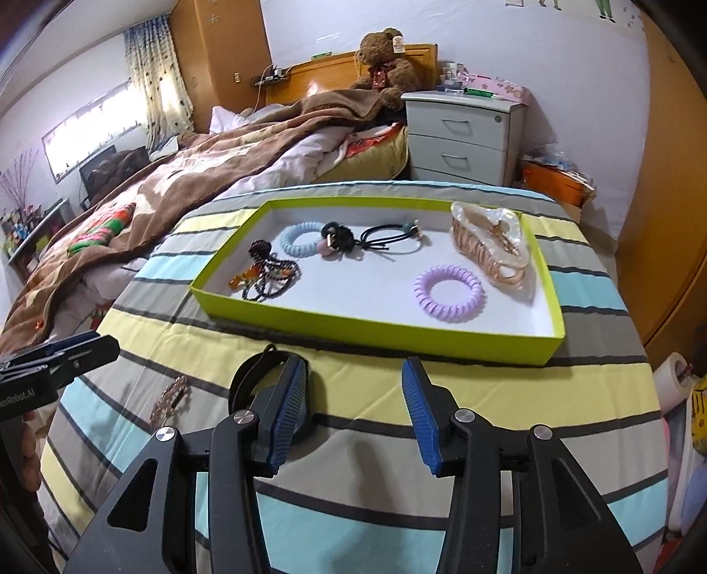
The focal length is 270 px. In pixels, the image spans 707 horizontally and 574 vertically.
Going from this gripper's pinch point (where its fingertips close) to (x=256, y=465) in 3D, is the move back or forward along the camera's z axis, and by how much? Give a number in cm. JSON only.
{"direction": "back", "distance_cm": 6.7}

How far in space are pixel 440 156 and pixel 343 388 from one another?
974 millimetres

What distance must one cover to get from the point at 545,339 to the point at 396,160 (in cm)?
97.6

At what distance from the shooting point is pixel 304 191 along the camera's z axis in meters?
0.368

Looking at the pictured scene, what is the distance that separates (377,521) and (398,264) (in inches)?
7.59

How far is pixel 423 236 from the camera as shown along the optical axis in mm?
255

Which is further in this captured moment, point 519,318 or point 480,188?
point 480,188

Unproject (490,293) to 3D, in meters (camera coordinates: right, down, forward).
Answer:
(0.110, -0.003, 0.196)

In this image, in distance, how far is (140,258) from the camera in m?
0.450

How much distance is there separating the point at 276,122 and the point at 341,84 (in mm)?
585

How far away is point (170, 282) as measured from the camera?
26.6 cm

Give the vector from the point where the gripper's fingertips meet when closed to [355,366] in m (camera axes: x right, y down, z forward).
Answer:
(0.001, 0.009, 0.042)

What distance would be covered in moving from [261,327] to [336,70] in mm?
1747

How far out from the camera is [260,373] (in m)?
0.167

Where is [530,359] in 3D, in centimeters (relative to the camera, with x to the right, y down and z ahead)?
(11.4, 4.0, 14.3)

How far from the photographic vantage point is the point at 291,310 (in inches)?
6.59

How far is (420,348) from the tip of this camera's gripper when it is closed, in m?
0.054

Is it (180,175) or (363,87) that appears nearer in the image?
(180,175)

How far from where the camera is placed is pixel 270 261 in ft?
0.766

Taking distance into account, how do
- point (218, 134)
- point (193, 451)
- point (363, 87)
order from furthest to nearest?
1. point (218, 134)
2. point (363, 87)
3. point (193, 451)

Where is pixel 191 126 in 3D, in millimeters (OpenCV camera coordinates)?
(-1539, -1647, 1904)

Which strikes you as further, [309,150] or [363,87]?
[363,87]

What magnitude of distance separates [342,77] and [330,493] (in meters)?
1.829

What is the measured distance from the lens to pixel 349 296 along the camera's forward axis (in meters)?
0.211

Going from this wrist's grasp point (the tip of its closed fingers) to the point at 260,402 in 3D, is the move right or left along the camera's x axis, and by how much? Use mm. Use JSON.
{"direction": "left", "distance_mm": 32}

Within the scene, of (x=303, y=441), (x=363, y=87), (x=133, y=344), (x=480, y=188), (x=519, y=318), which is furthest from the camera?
(x=363, y=87)

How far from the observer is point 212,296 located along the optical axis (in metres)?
0.187
